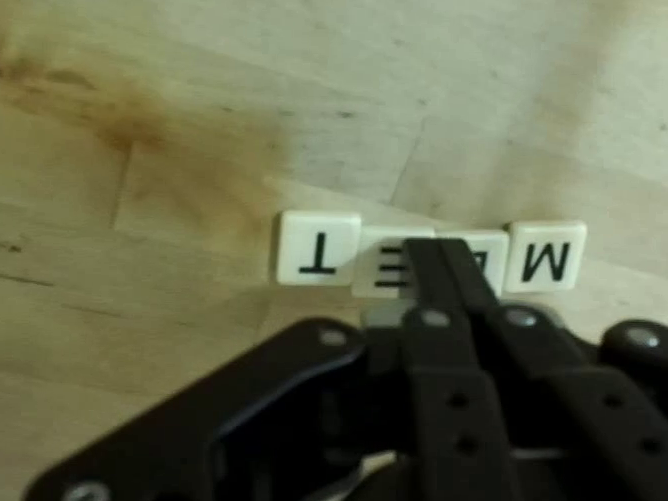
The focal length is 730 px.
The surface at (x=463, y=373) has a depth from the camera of 106 mm.
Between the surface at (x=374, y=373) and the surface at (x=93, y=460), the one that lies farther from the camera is the surface at (x=374, y=373).
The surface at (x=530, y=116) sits 168 mm from the camera.
